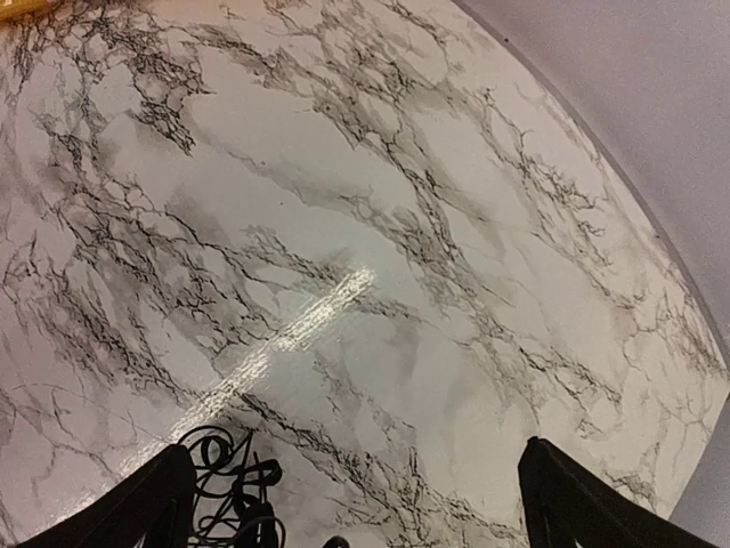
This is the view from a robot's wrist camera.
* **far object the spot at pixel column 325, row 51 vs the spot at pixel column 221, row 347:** The spot at pixel column 325, row 51
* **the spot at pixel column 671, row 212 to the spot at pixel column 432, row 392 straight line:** 33.8cm
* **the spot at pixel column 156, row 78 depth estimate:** 26.6cm
